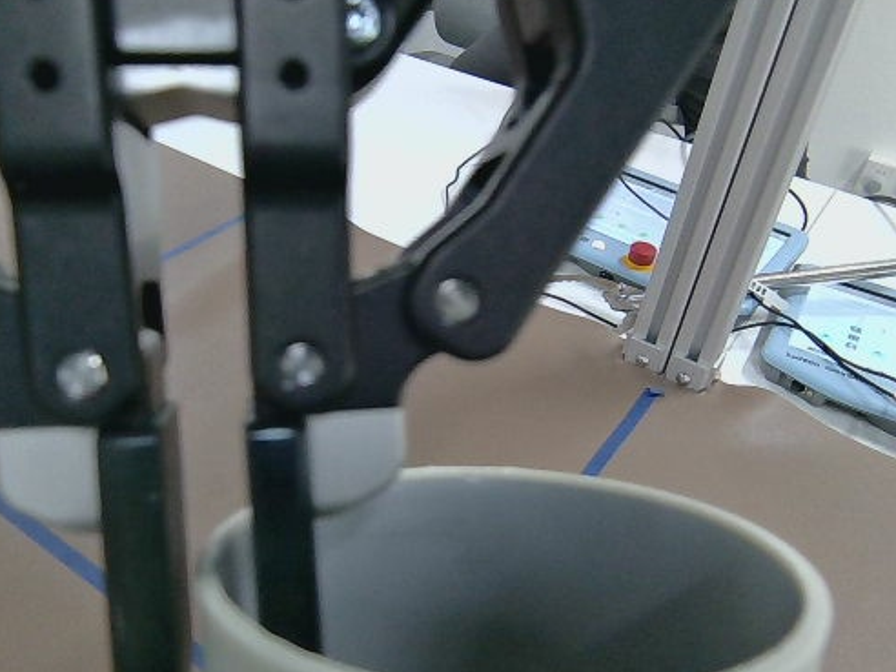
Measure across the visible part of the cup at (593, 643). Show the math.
Actual span ≈ 7.9 cm
Opposite edges: (204, 643), (825, 643)
Span in pixels = 825 - 204 = 621 px
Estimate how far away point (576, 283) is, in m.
0.906
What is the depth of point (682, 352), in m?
0.609
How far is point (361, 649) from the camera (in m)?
0.164
